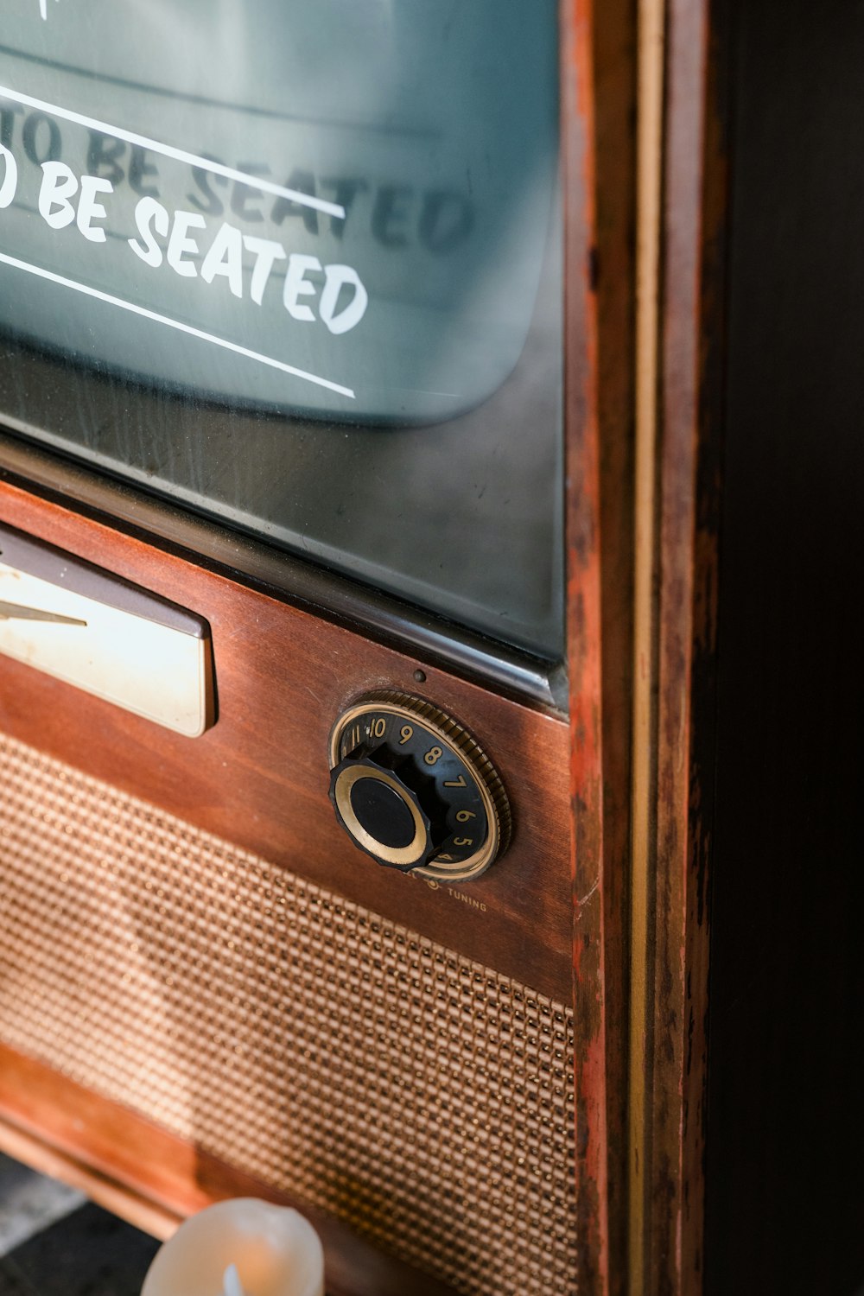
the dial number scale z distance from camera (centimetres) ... 65.0
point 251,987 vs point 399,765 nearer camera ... point 399,765
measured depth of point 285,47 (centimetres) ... 59.2
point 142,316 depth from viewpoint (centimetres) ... 66.7
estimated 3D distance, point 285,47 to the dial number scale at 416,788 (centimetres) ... 21.2
